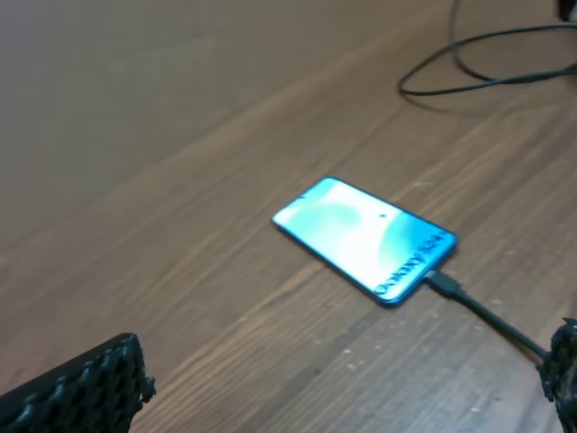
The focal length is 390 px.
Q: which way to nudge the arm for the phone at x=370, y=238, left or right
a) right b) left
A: a) right
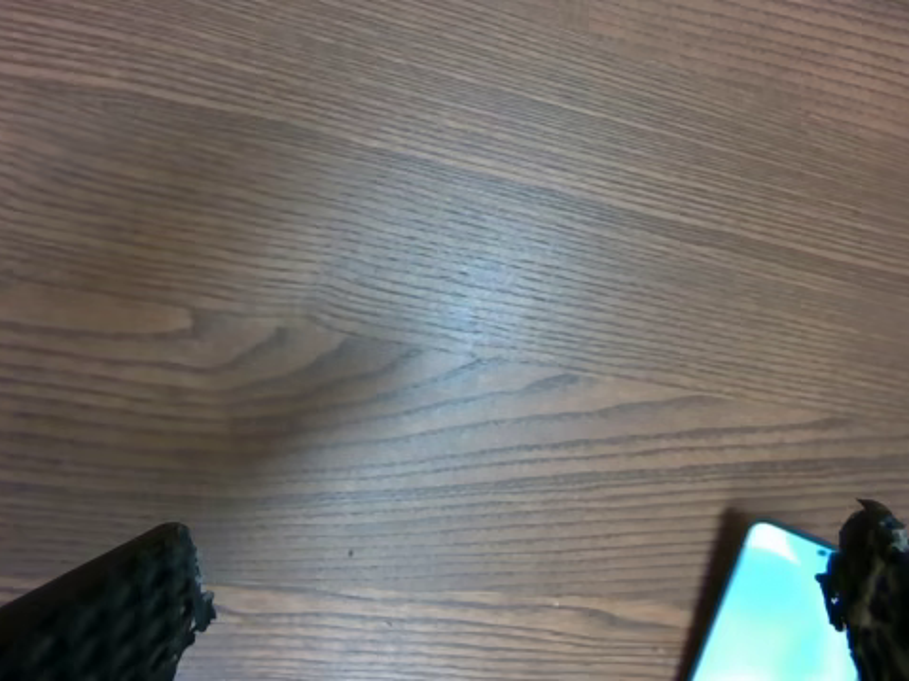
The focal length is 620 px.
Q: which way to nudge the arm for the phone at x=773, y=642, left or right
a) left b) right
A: b) right
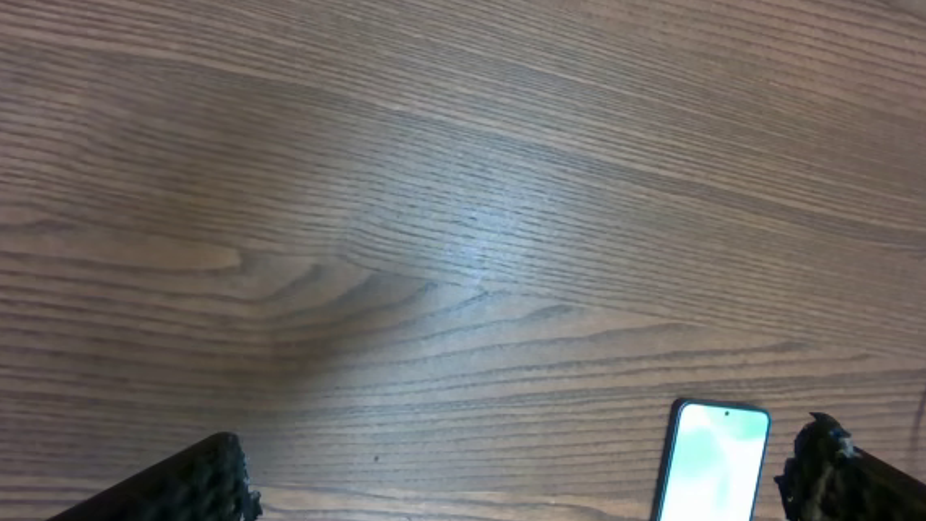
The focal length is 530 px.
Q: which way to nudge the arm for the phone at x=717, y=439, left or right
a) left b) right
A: b) right
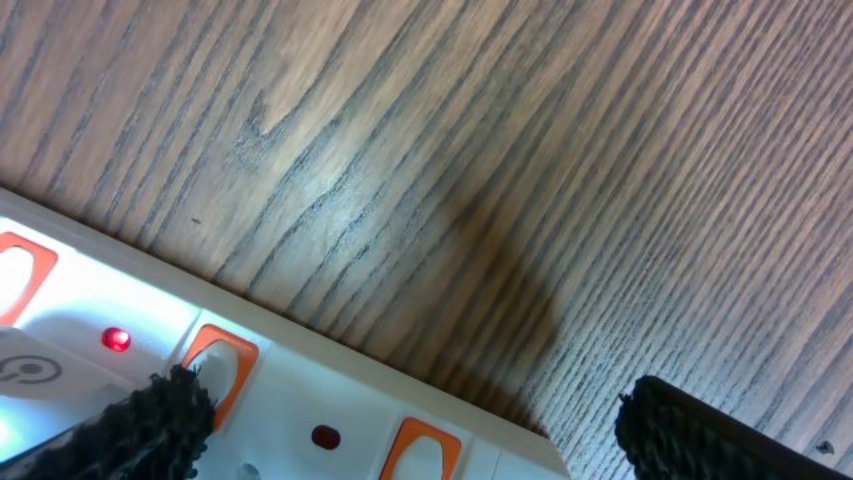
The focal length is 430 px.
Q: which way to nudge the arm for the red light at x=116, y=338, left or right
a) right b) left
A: b) left
